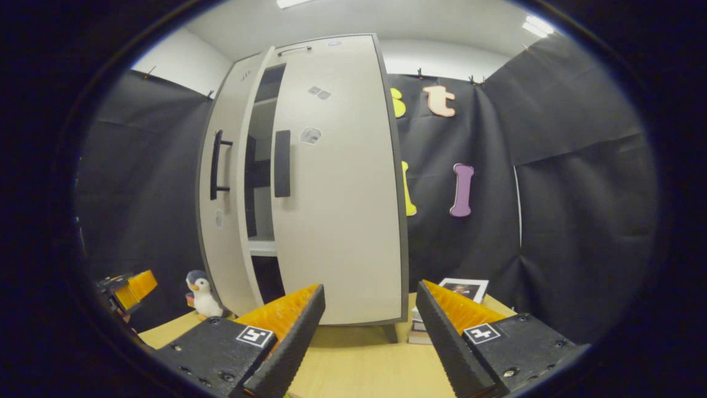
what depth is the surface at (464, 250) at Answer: 84.1 cm
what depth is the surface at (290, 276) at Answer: 36.5 cm
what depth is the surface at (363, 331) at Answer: 48.7 cm
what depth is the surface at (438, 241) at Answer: 86.1 cm
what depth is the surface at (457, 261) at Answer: 84.8 cm
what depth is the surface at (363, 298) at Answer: 37.2 cm
